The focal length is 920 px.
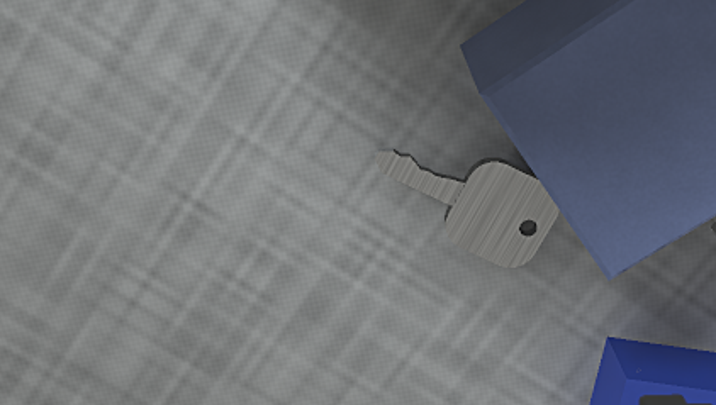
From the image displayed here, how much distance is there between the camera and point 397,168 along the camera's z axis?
0.200 meters

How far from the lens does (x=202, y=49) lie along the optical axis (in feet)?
0.639

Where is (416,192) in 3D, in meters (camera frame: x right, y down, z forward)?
(0.013, -0.002, 0.205)

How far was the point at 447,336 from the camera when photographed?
0.716ft

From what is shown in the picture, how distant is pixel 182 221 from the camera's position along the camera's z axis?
0.209 meters

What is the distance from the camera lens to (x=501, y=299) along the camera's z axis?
0.704 feet

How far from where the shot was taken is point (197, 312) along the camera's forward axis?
0.218 metres

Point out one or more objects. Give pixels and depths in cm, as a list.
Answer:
- key (482, 205): 20.3 cm
- block (637, 97): 15.3 cm

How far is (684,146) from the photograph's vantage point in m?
0.155

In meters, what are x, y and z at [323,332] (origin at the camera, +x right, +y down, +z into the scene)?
(-0.008, 0.030, 0.219)

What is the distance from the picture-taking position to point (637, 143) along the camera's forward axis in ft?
0.510
